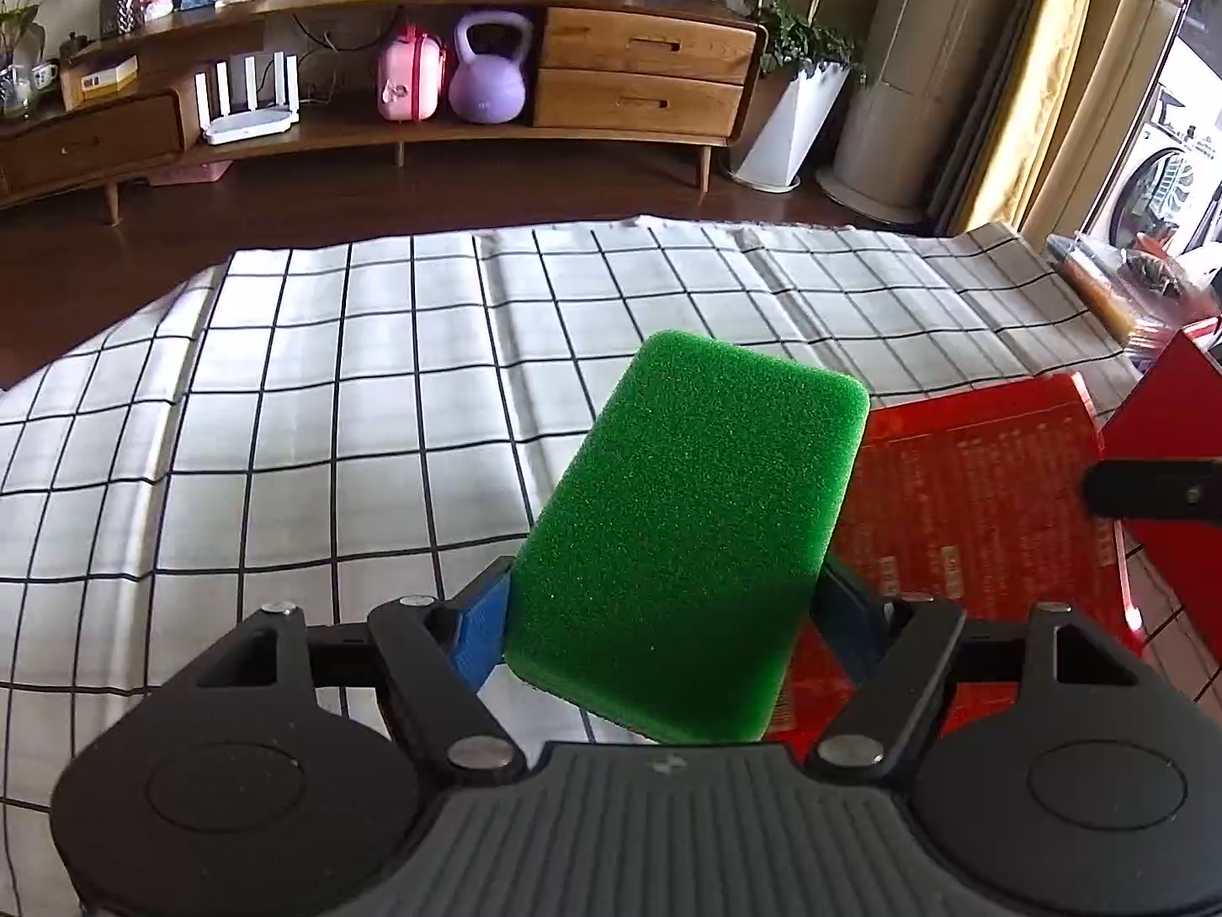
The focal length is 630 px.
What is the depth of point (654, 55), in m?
1.277
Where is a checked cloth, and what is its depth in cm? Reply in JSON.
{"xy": [337, 403], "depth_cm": 25.2}
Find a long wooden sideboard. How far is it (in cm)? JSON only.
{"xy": [640, 66], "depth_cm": 128.9}
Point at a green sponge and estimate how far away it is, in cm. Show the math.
Location: (691, 530)
Edges: (556, 489), (814, 580)
Span in the image = √((814 − 556)² + (580 − 489)²) = 274 px
Real span ≈ 6.5 cm
Distance = focal length × real span / span in the image = 630 × 6.5 / 274 = 14.9 cm
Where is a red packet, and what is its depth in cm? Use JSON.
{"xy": [969, 496], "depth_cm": 18.2}
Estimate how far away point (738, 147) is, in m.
1.606
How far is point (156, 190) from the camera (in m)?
1.183
